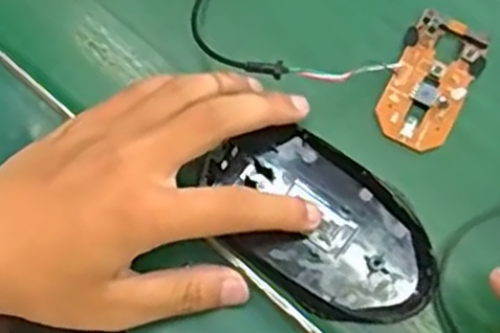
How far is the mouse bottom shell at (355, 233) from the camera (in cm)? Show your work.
Edge pixels: (218, 148), (422, 309)
Real size ≈ 12.0 cm
Size in the image = √((422 - 218)² + (309 - 148)²) = 260 px
Focal length ≈ 770 px
Distance from the camera = focal length · real size / size in the image = 770 · 12.0 / 260 = 35.5 cm
